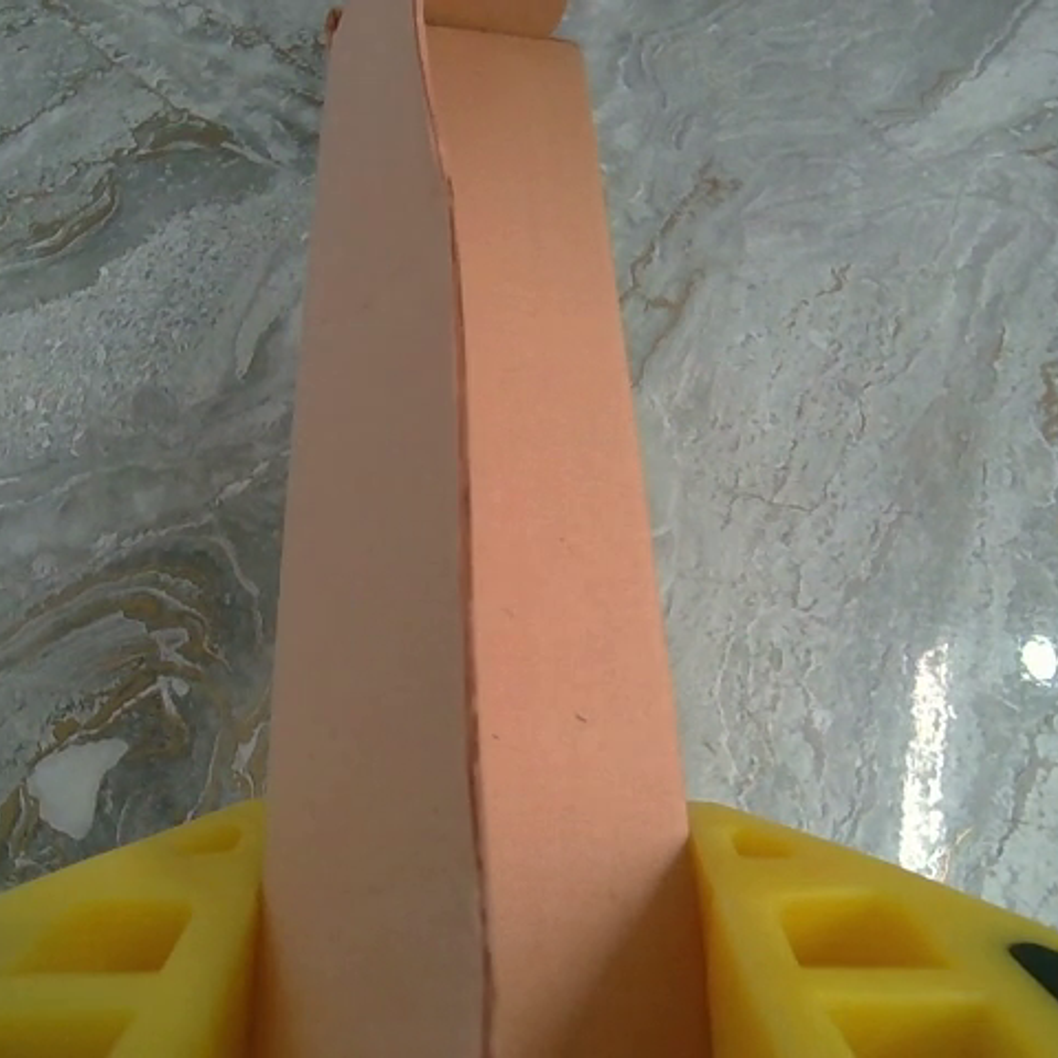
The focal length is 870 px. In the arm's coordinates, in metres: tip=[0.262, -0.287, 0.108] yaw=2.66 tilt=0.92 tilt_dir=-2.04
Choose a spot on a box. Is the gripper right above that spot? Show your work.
Box: pixel (468, 532)
Spot straight below the gripper: (479, 855)
Gap right in the image ≈ 0.000 m
Gap up in the image ≈ 0.025 m
Image right, in the arm's axes = (cos(yaw), sin(yaw)) = (cos(2.66), sin(2.66)) = (-0.886, 0.463)
Image up, in the arm's axes = (-sin(yaw), cos(yaw)) = (-0.463, -0.886)
Move = gap right * image right + gap up * image up = 0.000 * (-0.886, 0.463) + 0.025 * (-0.463, -0.886) = (-0.012, -0.022) m
New position = tip + move = (0.262, -0.287) + (-0.012, -0.022) = (0.250, -0.309) m
Distance to move = sqrt((-0.012)^2 + (-0.022)^2) = 0.025 m
Lined up (within 0.02 m)? 0.025 >= 0.02, so no
